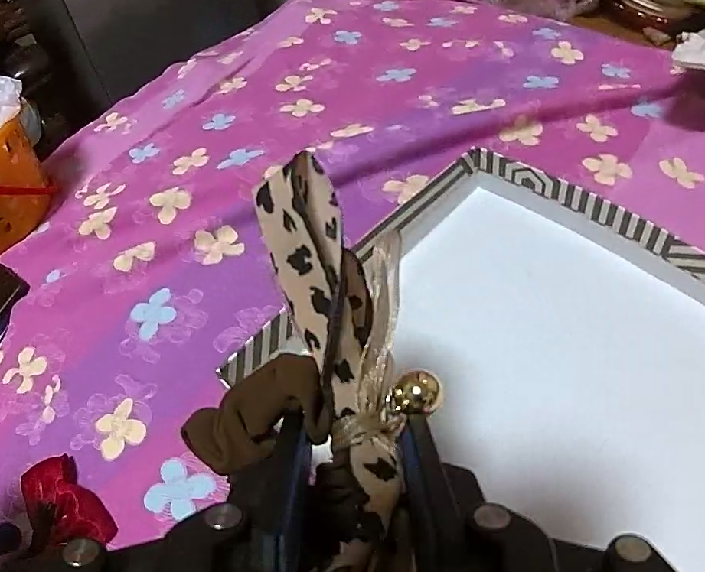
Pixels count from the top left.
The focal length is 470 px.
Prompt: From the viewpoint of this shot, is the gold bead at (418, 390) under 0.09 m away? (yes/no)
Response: No

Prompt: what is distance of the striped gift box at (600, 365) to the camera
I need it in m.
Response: 0.229 m

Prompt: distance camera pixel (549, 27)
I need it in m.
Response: 0.530 m

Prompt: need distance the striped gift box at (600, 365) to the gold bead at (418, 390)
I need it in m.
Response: 0.163 m

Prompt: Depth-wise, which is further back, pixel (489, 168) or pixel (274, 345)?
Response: Pixel (489, 168)

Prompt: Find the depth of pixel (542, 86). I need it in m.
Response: 0.428 m

